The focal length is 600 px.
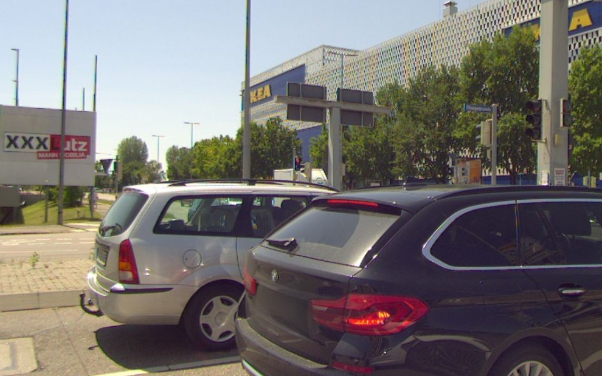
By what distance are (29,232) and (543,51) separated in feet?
62.0

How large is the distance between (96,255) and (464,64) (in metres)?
65.1

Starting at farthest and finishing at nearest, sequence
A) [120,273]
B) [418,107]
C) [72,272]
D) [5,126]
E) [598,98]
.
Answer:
[418,107], [598,98], [5,126], [72,272], [120,273]

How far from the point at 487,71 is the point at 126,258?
62.5m

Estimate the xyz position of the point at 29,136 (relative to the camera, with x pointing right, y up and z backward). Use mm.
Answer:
(-15176, 2798, -34816)

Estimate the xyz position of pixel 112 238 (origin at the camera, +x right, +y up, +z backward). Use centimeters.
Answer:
(-159, -41, -522)

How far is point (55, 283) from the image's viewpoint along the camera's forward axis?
7.73 metres

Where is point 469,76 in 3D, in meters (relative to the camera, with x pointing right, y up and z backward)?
(18.59, 11.86, -64.77)

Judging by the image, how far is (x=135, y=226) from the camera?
17.2 feet

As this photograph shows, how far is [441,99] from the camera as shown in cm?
7207

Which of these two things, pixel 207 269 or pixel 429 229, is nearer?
pixel 429 229

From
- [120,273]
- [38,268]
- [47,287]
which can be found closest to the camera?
[120,273]

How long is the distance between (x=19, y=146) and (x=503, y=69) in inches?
1797

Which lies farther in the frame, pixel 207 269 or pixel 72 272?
pixel 72 272

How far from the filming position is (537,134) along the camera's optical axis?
12.0 metres

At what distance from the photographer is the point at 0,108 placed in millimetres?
34349

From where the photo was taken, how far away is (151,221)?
206 inches

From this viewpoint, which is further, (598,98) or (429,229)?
(598,98)

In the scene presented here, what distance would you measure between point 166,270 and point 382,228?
8.97 feet

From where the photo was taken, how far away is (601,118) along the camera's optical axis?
5058 cm

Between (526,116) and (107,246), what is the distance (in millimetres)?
9367

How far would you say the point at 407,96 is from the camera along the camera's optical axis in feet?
249

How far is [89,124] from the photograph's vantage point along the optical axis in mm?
35907
